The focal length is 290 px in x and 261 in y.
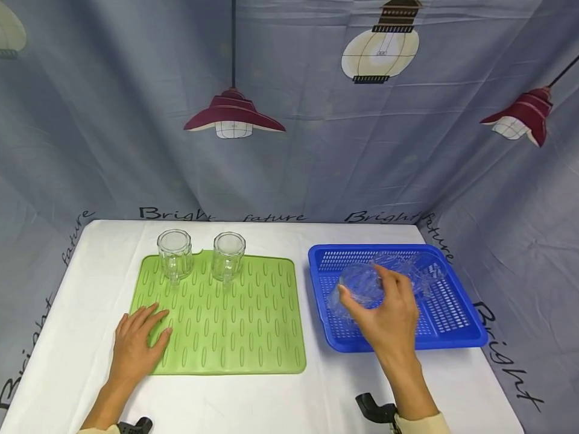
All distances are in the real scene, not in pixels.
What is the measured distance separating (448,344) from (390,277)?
0.35m

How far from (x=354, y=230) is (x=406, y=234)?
154 millimetres

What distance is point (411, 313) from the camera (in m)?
0.47

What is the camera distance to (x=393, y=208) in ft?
2.88

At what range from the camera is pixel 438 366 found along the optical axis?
703mm

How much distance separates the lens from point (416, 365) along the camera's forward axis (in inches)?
17.89

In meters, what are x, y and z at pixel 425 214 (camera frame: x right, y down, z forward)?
(0.419, -0.008, 0.951)

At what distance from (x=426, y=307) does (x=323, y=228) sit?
35.5 cm

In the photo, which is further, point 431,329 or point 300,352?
point 431,329

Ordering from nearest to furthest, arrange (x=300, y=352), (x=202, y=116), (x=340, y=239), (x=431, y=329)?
(x=202, y=116) → (x=300, y=352) → (x=431, y=329) → (x=340, y=239)

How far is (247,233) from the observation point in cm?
85.5

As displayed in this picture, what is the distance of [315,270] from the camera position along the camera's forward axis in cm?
68.1

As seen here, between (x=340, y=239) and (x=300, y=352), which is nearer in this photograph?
(x=300, y=352)

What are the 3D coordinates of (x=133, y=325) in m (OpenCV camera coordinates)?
(-0.330, 0.256, 0.570)

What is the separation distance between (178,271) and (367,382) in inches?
19.74

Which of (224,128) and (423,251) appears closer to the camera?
(224,128)

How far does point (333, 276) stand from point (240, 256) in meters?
0.22

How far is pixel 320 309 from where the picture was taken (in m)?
0.62

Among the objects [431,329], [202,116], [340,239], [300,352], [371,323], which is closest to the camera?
[371,323]

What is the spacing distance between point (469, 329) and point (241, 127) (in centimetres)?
69.6

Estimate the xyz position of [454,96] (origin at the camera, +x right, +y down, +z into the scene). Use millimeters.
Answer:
(308, -252, 583)

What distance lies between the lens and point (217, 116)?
0.54m

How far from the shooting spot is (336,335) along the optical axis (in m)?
0.58
